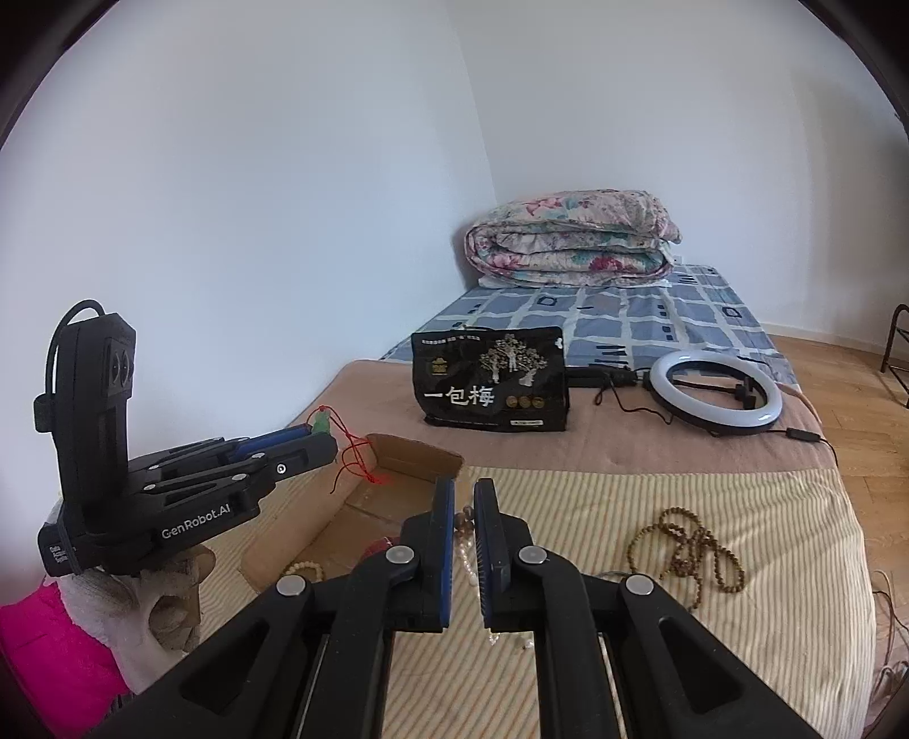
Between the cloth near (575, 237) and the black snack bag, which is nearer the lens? black snack bag
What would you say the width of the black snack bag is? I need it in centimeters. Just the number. 15.2
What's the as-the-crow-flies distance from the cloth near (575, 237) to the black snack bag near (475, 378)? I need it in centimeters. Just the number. 79.6
